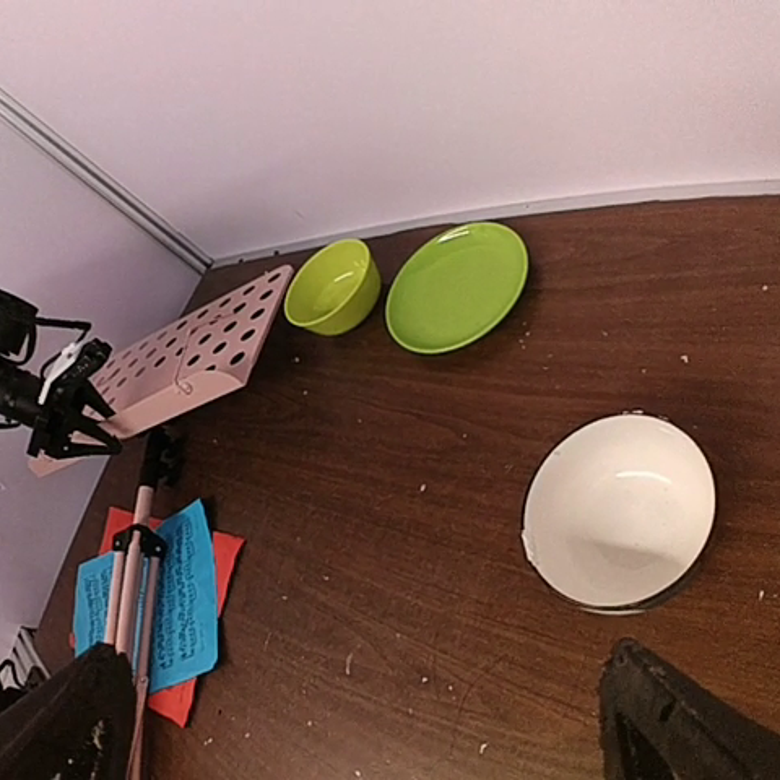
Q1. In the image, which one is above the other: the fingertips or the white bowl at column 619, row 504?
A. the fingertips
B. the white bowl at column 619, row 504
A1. B

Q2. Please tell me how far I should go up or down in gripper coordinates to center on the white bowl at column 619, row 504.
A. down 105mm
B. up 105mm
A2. A

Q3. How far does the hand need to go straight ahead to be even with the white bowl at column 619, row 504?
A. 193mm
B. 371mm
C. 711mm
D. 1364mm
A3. A

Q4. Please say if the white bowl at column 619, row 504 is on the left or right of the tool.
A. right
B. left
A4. A

